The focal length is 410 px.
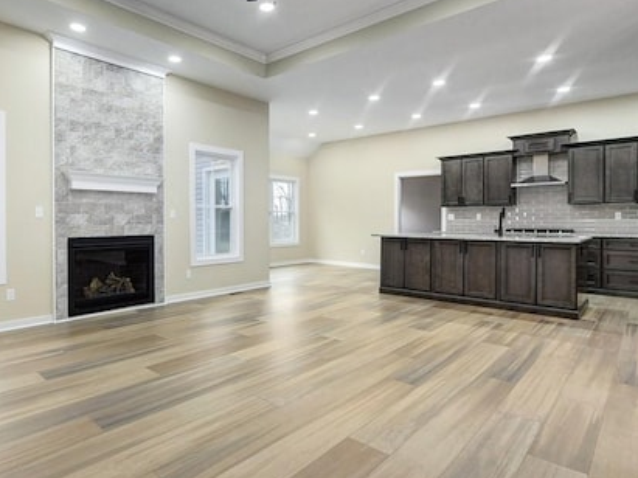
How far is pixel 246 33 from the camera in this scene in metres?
4.92

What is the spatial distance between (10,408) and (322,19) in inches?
185

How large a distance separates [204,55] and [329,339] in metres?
3.67

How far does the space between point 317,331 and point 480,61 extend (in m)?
4.01

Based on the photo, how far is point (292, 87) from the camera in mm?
6175

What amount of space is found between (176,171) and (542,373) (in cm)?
464

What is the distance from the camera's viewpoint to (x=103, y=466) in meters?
1.84

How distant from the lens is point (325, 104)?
7242 mm

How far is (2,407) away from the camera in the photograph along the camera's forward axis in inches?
90.7

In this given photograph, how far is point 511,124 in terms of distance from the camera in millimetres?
8352

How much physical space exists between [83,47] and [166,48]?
96cm

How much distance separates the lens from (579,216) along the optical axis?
7627mm

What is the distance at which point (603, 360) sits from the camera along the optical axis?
376cm

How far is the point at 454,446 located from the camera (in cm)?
226

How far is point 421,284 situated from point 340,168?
16.2 feet

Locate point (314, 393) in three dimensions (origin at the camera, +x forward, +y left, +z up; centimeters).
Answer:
(278, 6, -101)

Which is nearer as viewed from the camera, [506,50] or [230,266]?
[506,50]

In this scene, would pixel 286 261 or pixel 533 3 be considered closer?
pixel 533 3

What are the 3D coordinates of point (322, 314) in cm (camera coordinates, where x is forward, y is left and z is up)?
(507, 1, -90)

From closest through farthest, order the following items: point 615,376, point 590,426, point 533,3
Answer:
point 590,426 → point 615,376 → point 533,3

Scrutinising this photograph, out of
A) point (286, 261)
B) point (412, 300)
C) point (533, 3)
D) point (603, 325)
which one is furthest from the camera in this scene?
point (286, 261)

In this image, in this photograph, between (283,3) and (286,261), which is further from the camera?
(286,261)

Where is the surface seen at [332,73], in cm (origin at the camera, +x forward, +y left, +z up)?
(564, -15, 229)
